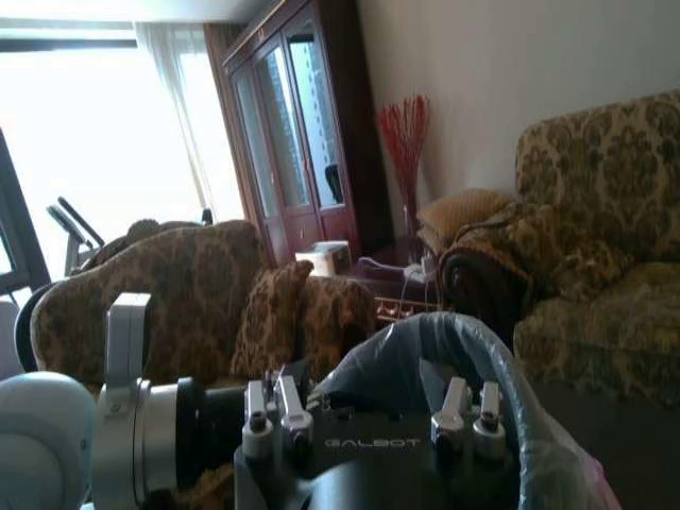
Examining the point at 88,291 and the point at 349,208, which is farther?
the point at 349,208

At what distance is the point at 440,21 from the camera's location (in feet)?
7.71

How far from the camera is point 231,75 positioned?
3.65m

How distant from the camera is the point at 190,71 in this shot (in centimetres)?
355.6

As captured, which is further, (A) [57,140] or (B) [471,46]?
(A) [57,140]

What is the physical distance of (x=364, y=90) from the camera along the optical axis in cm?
283.8

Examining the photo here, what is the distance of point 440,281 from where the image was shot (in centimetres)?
168.4

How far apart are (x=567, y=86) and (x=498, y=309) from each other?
1.15 meters

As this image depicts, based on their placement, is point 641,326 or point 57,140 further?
point 57,140

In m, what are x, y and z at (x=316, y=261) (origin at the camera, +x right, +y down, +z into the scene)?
(-0.222, 0.008, 2.643)

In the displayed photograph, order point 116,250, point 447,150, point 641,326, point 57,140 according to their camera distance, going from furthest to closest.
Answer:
point 57,140 > point 447,150 > point 116,250 > point 641,326

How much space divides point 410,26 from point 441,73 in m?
0.37

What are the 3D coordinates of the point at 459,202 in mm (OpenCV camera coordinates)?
(706, -269, 2132)

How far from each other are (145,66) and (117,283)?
2684 mm

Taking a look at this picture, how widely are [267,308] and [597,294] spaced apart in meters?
1.37

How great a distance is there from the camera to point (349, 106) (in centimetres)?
273.2

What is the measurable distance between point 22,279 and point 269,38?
2632mm

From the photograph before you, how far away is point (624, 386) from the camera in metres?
1.14

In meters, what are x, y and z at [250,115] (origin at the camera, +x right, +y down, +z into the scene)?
(-0.988, -1.133, 3.585)

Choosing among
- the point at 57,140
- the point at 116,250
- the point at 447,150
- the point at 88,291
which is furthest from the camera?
the point at 57,140

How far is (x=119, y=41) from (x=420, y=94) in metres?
2.96

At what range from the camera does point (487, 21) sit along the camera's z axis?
214.3 centimetres

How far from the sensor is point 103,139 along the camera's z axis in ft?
10.72
